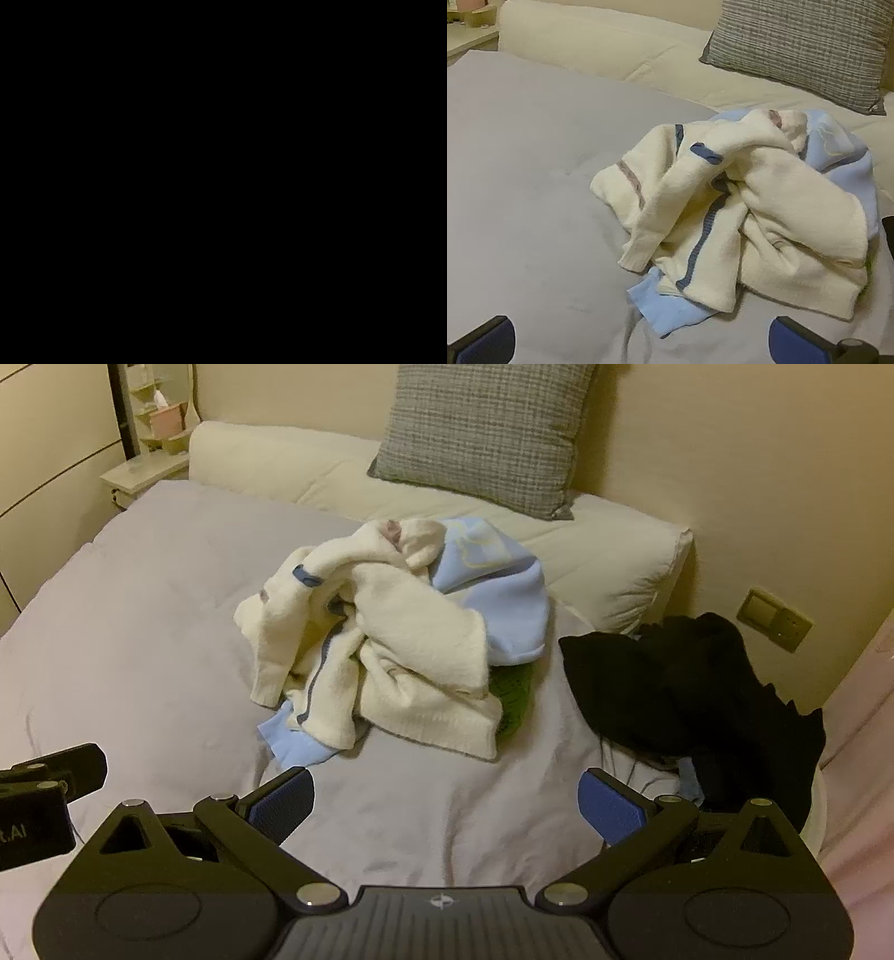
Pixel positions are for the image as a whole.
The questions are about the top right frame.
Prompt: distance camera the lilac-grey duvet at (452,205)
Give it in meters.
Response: I'd say 0.617 meters.

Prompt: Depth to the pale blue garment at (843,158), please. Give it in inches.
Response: Approximately 23.1 inches.

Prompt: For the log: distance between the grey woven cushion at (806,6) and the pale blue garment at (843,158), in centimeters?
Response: My estimate is 32.1 centimeters.

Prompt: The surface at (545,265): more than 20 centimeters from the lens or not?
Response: Yes

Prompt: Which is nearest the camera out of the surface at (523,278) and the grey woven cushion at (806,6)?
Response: The surface at (523,278).

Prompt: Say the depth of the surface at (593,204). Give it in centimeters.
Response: I'd estimate 64.8 centimeters.

